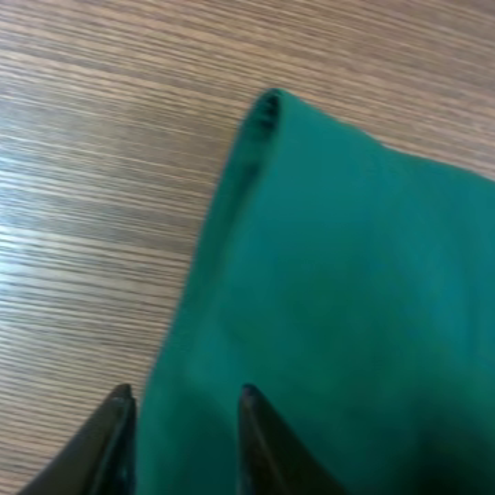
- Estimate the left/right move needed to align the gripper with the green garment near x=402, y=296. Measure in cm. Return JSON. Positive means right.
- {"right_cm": 9.0}
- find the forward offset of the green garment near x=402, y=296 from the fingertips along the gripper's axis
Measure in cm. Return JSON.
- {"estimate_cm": 8.9}
